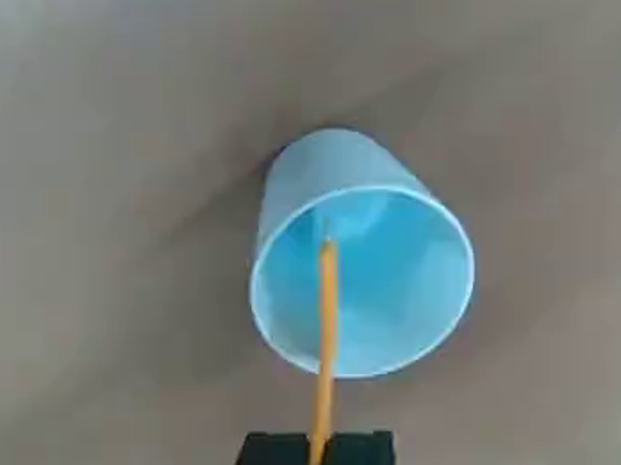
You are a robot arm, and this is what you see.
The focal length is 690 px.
Give me the depth of pixel 488,209. [millimetres]

316 millimeters

Give me the depth of pixel 361,202. [millimetres]

300 millimeters

Give me the depth of pixel 33,312. [millimetres]

310 millimeters

Give me the depth of pixel 104,437. [millimetres]

345 millimeters

Give me the depth of pixel 302,104. [millimetres]

284 millimeters

Give me the depth of pixel 184,244. [millimetres]

305 millimeters

What's the depth to pixel 277,104 in millimetres?

283 millimeters

